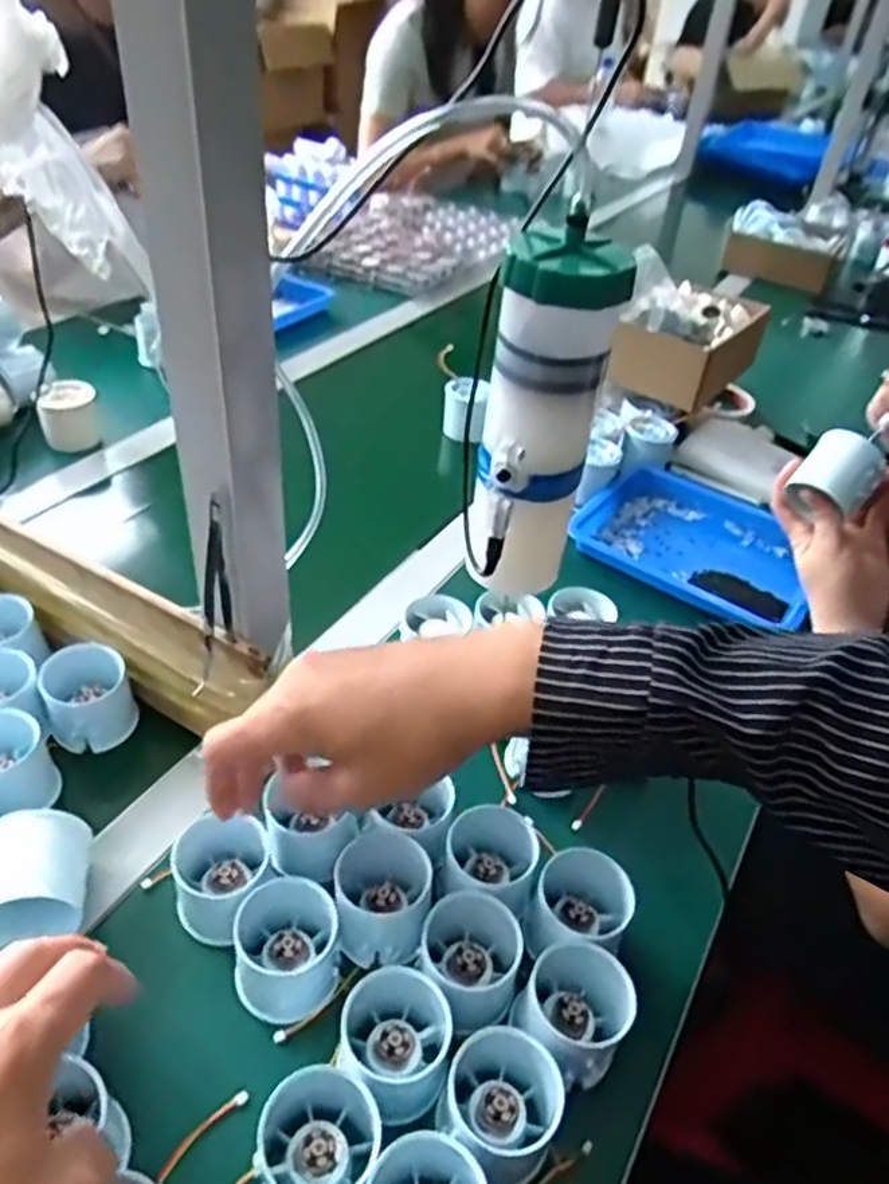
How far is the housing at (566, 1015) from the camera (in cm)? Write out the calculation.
Edges: (627, 970), (565, 1086)
Actual size ≈ 6.6 cm
Size in the image = √((627 − 565)² + (1086 − 970)²) = 132 px
Focal length ≈ 810 px
Depth = focal length × actual size ÷ size in the image = 810 × 6.6 ÷ 132 = 40.5 cm
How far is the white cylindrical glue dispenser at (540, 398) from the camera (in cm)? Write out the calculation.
Edges: (581, 198), (478, 584)
Actual size ≈ 19.8 cm
Size in the image = √((581 − 478)² + (584 − 198)²) = 400 px
Depth = focal length × actual size ÷ size in the image = 810 × 19.8 ÷ 400 = 40.1 cm
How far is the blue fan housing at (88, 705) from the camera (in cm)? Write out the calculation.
Edges: (93, 642), (93, 754)
Actual size ≈ 7.5 cm
Size in the image = 754 − 642 = 112 px
Depth = focal length × actual size ÷ size in the image = 810 × 7.5 ÷ 112 = 54.2 cm
